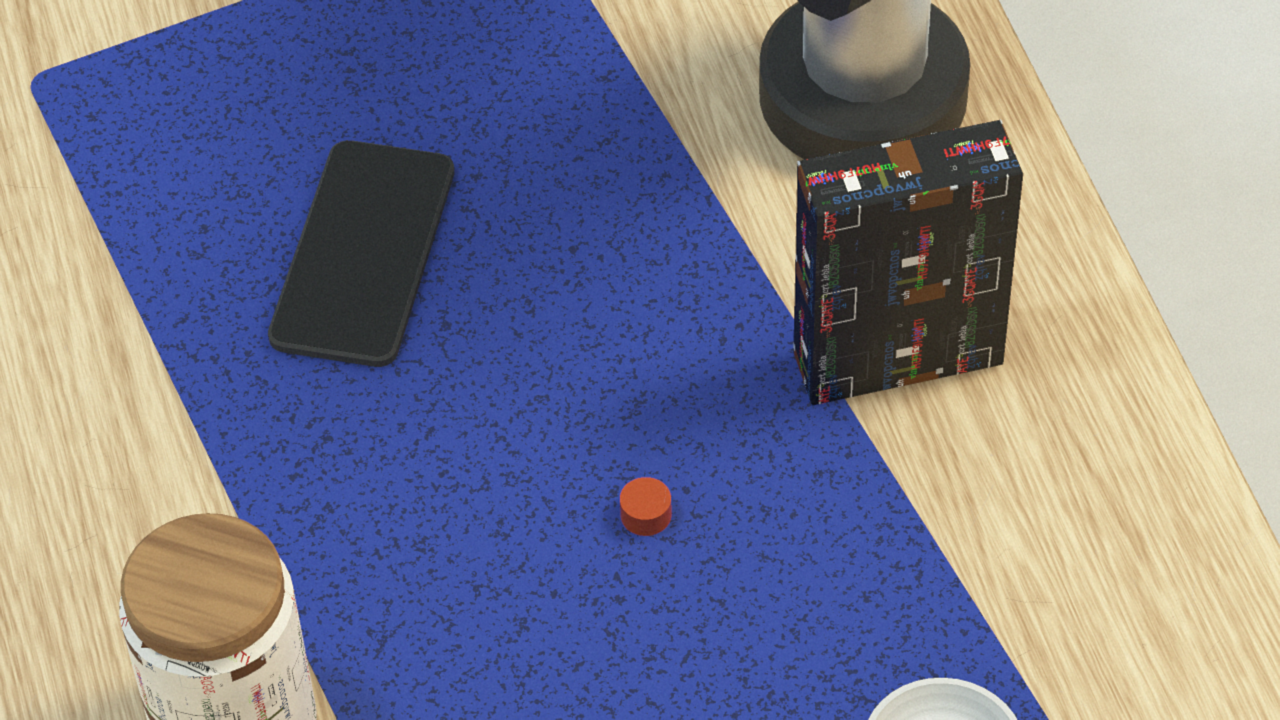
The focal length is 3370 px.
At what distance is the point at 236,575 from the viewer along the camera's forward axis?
1.51m

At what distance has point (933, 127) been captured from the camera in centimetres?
180.0

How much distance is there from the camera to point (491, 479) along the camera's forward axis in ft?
5.58

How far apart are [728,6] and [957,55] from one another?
146 mm

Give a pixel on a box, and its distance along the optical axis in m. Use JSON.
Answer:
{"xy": [904, 260], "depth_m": 1.645}

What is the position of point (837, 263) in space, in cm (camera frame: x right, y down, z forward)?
(9.6, -4.7, 163.4)

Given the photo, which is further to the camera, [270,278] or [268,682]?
[270,278]

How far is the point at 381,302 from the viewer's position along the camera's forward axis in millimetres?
1761

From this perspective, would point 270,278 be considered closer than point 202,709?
No

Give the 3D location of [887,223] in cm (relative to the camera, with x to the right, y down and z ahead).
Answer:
(11.9, -6.6, 161.9)

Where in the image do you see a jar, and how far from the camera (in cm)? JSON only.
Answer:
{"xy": [214, 624], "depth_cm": 150.0}

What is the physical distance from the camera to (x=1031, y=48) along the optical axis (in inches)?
107.05

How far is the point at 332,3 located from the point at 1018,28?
0.96 metres

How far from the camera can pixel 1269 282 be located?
2570 mm

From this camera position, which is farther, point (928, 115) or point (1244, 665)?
point (928, 115)

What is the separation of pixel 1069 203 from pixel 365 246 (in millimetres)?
376

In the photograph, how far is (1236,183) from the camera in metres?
2.63

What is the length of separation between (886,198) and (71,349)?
0.45m

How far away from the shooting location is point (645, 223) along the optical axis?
1.80 m
